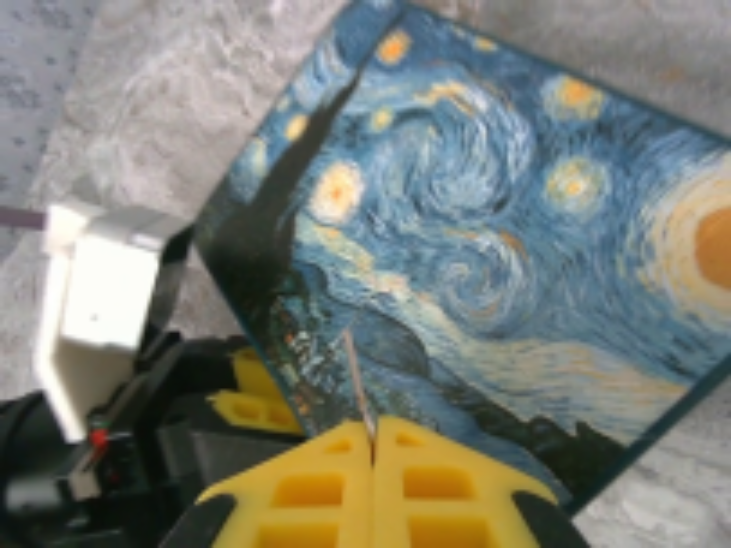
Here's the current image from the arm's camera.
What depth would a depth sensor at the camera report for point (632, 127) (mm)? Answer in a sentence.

The distance between the lens and point (632, 127) is 106 mm.

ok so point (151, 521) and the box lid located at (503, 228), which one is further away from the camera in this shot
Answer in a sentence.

Comparing point (151, 521) with the box lid located at (503, 228), the object at greater depth is point (151, 521).

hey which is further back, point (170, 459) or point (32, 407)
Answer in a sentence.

Depth comparison of point (170, 459) and point (32, 407): the farther is point (32, 407).

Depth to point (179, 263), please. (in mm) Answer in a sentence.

From the lens, point (179, 263) is about 158 mm away.

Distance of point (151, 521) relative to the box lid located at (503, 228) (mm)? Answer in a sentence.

The straight-line distance between the box lid located at (503, 228) and point (151, 521) is 141 mm.

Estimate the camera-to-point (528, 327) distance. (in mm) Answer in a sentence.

The camera sees point (528, 327) at a depth of 108 mm.

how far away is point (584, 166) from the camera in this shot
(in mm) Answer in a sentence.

Seen from the camera, point (584, 166) lies at a depth of 110 mm.

